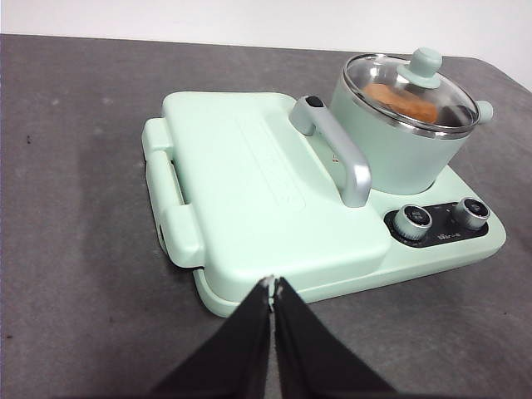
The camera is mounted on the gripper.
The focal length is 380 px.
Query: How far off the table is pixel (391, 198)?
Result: ~57mm
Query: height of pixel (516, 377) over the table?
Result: ~0mm
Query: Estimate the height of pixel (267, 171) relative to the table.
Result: ~89mm
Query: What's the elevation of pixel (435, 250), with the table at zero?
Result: ~57mm
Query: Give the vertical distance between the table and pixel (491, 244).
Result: ~56mm
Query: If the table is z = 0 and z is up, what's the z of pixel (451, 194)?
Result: ~58mm
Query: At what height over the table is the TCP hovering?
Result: ~210mm
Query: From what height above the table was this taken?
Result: ~314mm
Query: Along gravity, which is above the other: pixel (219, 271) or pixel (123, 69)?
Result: Pixel (219, 271)
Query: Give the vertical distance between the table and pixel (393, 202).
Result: ~56mm
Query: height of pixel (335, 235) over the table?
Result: ~88mm
